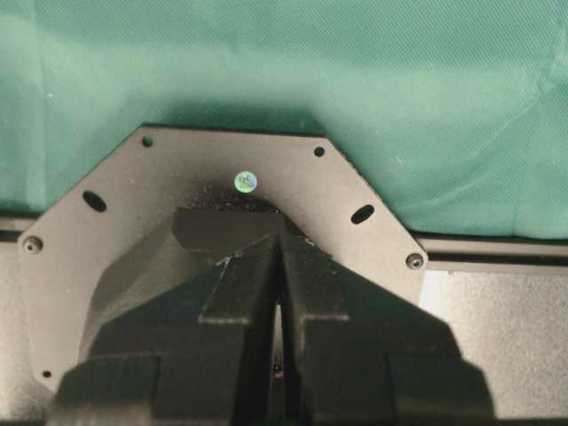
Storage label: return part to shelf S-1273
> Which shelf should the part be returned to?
The part should be returned to shelf S-1273.
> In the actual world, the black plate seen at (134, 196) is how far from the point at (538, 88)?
7.8 inches
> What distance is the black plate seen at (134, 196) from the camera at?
10.5 inches
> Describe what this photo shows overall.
A flat grey plate with angled corners and several holes lies over a metal surface, with green cloth spread across the top of the view. Dark gripper parts reach in from the bottom and cover much of the plate. A small round shiny spot sits near the plate's upper edge.
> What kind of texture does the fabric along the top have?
It has a fine woven texture with a few soft creases.
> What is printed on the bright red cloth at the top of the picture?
The cloth at the top is green, not red, and no print can be seen on it.
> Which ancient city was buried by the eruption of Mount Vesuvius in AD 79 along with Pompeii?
Herculaneum was buried along with Pompeii.
